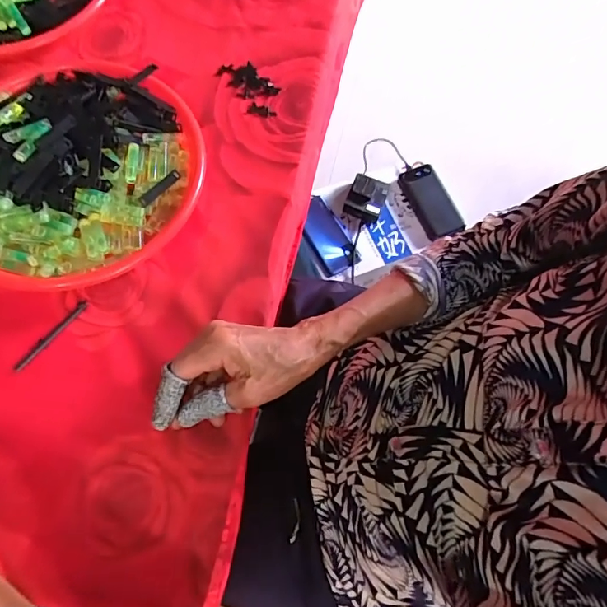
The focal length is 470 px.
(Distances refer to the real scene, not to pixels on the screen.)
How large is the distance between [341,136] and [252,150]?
74.7 centimetres

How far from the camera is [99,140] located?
1.413 ft

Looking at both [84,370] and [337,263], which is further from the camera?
[337,263]

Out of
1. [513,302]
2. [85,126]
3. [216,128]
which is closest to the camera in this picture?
[513,302]

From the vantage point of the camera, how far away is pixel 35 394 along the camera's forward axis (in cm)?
39.8

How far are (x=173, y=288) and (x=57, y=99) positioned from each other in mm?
218

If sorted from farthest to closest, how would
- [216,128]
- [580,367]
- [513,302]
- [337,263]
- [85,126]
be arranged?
[337,263] > [216,128] > [85,126] > [513,302] > [580,367]

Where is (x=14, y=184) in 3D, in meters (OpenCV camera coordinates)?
(-0.249, -0.102, 0.402)

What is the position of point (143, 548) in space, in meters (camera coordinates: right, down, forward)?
(-0.124, 0.190, 0.367)

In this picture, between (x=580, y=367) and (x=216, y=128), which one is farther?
(x=216, y=128)

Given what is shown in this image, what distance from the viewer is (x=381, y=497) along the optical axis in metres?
0.371

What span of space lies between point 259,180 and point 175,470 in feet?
0.926

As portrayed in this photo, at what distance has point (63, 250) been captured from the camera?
1.366ft

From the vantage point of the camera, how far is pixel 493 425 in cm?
30.3

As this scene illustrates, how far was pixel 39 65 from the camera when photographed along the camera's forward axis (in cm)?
50.5

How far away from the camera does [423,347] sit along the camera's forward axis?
393 mm

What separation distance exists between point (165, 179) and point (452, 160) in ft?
3.682

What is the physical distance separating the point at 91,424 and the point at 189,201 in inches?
8.65

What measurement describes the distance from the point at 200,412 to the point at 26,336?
0.184 m

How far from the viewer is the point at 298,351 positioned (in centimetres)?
36.9

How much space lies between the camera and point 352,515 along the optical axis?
1.310ft

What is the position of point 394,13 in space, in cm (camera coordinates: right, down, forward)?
(19.7, -62.4, 100.0)

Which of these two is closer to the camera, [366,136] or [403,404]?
[403,404]
